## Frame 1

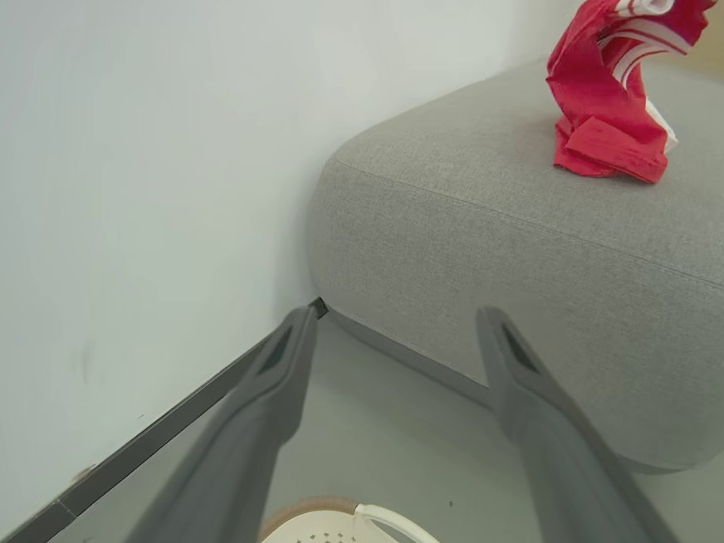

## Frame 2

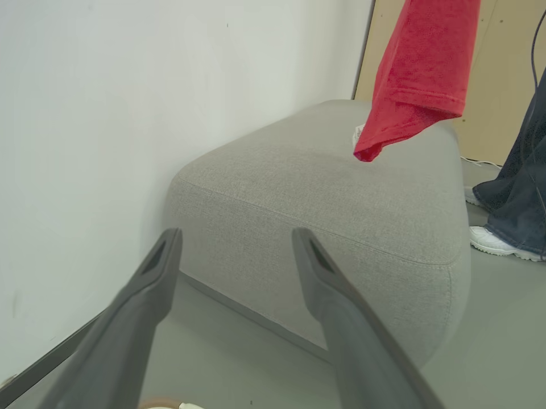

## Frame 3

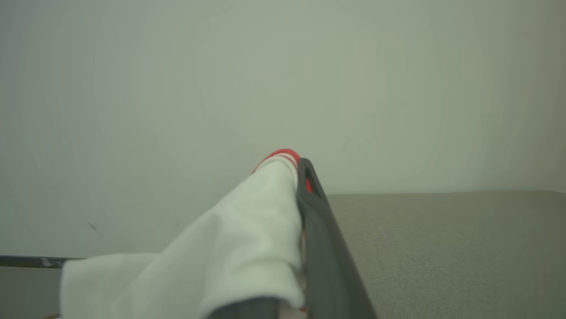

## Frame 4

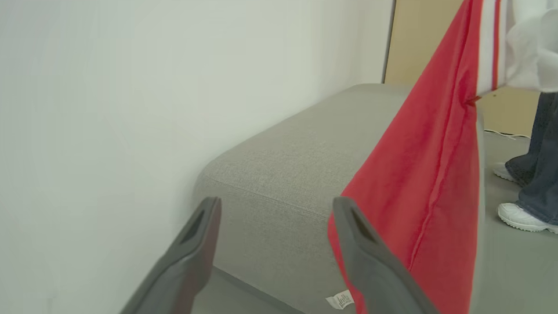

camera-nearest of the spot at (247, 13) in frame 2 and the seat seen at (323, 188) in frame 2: The seat seen at (323, 188) in frame 2
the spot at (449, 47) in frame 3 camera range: 53 centimetres
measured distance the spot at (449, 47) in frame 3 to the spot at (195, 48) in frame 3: 62 centimetres
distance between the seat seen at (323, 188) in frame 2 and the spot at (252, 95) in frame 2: 46 centimetres
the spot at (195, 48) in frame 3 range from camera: 50 centimetres
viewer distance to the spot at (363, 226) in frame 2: 42 centimetres
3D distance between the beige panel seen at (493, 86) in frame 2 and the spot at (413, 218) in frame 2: 155 centimetres
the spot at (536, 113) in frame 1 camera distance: 53 centimetres
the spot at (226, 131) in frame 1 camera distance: 46 centimetres
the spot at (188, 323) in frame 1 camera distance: 53 centimetres
